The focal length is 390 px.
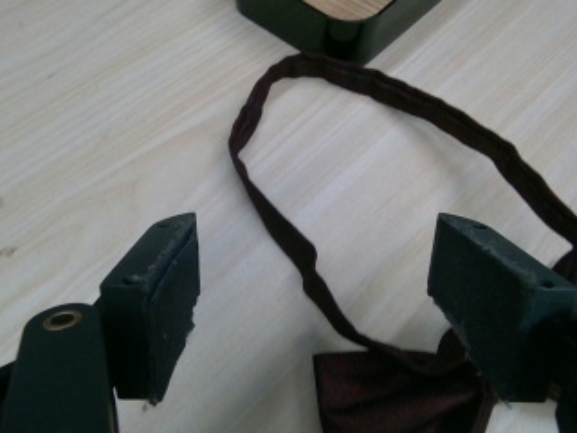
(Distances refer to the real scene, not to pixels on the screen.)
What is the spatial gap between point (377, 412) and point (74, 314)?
0.10 metres

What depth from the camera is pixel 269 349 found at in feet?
0.48

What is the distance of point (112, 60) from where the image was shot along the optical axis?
0.709 feet

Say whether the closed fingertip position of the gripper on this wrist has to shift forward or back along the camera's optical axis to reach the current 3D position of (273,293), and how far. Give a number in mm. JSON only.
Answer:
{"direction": "forward", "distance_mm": 44}

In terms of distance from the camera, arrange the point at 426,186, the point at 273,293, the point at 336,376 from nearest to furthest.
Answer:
the point at 336,376 → the point at 273,293 → the point at 426,186

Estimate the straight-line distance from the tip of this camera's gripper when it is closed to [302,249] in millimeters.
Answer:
48

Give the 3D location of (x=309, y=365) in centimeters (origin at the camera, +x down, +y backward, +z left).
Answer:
(5.5, -14.5, -0.8)

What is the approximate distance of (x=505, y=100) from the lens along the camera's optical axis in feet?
0.66

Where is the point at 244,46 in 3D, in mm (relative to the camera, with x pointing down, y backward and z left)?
(-96, -219, 25)

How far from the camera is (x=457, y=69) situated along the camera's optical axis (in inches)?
8.30

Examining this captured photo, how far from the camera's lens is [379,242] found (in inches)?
6.56

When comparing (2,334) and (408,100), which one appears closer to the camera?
(2,334)

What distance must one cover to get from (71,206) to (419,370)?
6.28 inches

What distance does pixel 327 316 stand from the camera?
15.1 centimetres

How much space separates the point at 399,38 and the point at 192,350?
7.72 inches

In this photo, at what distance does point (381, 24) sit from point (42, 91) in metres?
0.18

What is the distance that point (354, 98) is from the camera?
0.20 m

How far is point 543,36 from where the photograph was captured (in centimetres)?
22.1

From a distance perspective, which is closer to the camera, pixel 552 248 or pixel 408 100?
pixel 552 248

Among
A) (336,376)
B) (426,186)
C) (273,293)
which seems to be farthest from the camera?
(426,186)

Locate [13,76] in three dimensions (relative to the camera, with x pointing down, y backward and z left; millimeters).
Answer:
(-77, -212, 152)

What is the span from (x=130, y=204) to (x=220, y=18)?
128mm

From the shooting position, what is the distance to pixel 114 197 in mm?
177

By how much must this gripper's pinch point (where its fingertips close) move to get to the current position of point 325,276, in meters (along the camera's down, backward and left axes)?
(0.017, -0.047, -0.007)

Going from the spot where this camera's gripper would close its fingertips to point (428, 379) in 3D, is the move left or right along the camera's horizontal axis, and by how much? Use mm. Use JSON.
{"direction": "right", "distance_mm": 40}

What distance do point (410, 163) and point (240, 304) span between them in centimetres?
10.1

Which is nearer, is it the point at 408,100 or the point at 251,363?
the point at 251,363
